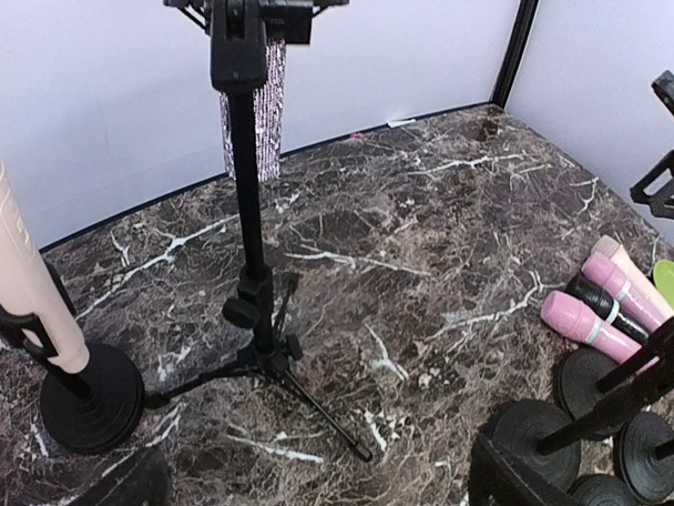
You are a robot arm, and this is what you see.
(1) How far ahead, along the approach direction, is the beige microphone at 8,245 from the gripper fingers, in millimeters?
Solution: Approx. 57 mm
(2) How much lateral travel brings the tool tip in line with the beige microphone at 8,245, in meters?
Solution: 0.132 m left
